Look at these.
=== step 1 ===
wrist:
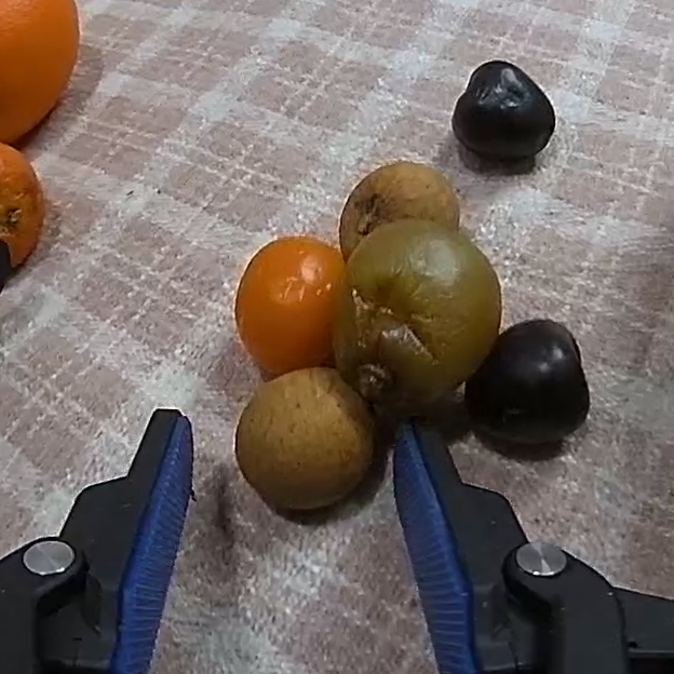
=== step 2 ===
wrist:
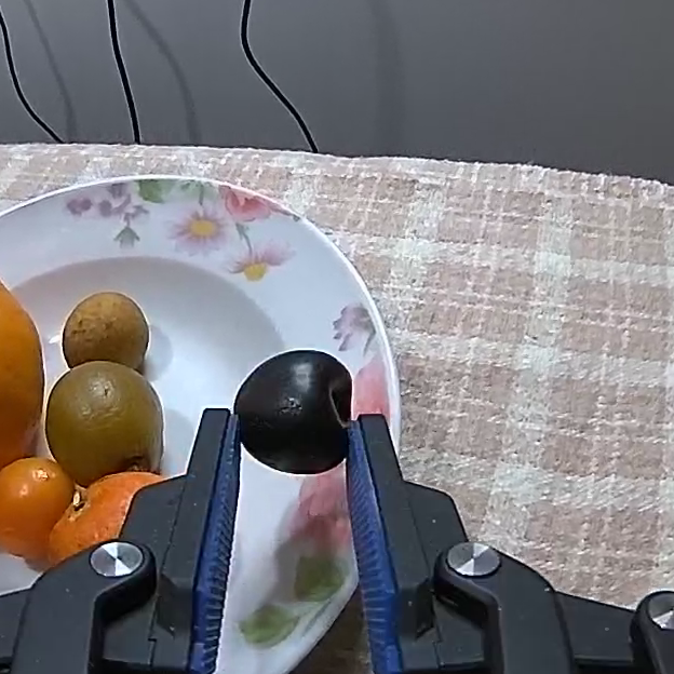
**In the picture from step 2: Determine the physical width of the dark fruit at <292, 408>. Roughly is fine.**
22 mm

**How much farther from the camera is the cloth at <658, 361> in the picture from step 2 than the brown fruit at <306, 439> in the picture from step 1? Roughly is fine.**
62 mm

